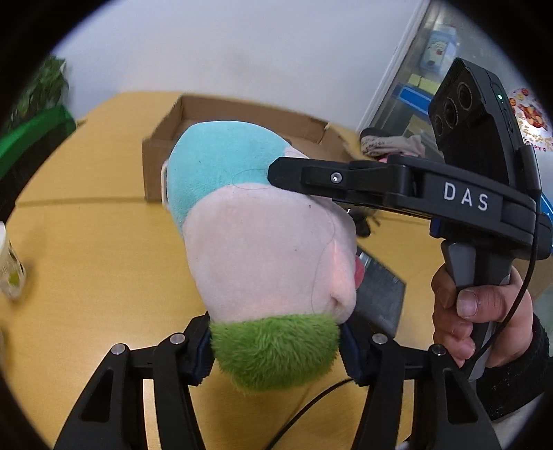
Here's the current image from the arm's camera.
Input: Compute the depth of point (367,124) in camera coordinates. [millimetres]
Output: 1048 millimetres.
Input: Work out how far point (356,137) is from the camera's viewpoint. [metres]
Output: The camera is 0.953 metres from point (356,137).
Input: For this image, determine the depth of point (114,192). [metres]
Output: It's roughly 0.254 metres from the lens.
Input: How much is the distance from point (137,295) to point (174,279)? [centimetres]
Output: 4.6 centimetres or so.
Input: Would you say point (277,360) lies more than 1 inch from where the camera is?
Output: Yes
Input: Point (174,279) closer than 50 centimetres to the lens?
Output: Yes
